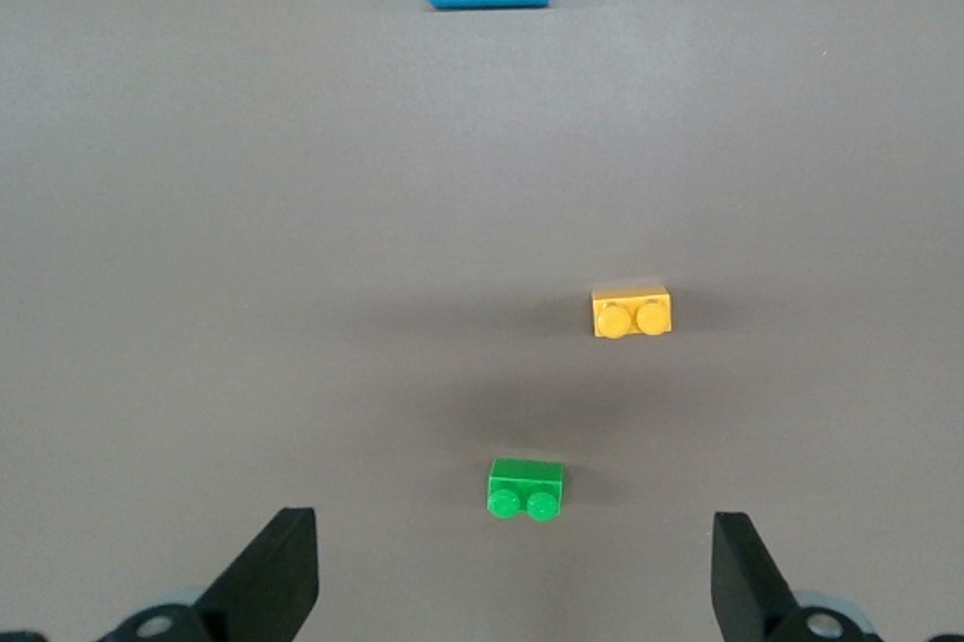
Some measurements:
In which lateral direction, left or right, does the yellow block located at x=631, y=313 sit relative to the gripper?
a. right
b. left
a. right
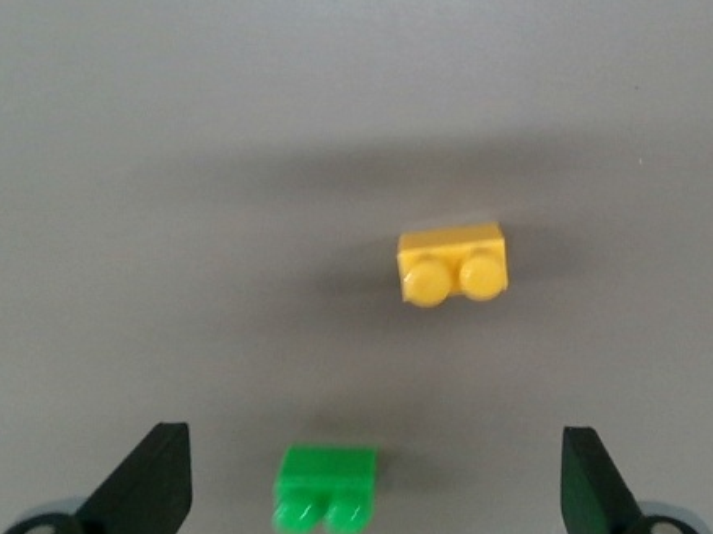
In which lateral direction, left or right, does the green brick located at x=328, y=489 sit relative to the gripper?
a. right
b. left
b. left
